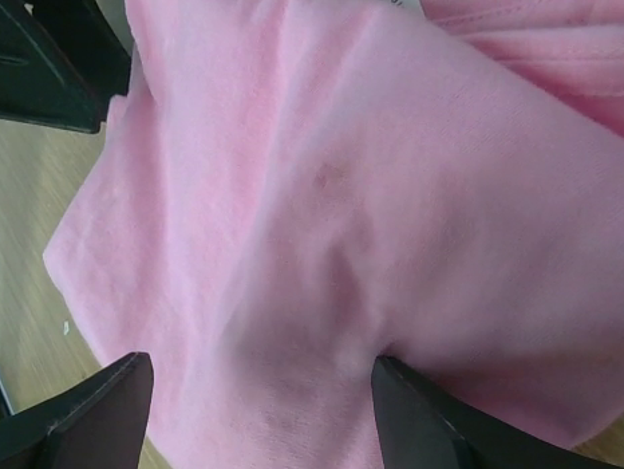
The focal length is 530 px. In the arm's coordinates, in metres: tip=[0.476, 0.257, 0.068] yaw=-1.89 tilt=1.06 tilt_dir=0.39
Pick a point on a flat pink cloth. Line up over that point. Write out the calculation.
Flat pink cloth: pixel (375, 224)
Where the gripper would land: (285, 359)
Offset right in the image ≈ 0.028 m
Offset up in the image ≈ 0.040 m
Image right, in the arm's axes = (cos(yaw), sin(yaw)) = (cos(-1.89), sin(-1.89)) = (-0.314, -0.949)
Image up, in the arm's axes = (-sin(yaw), cos(yaw)) = (0.949, -0.314)
Move = offset right * image right + offset up * image up = 0.028 * (-0.314, -0.949) + 0.040 * (0.949, -0.314) = (0.029, -0.039) m
New position = tip + move = (0.476, 0.257) + (0.029, -0.039) = (0.505, 0.218) m
Length of the move = sqrt(0.029^2 + (-0.039)^2) = 0.049 m
Lined up before moving (within 0.02 m)? 0.049 >= 0.02, so no
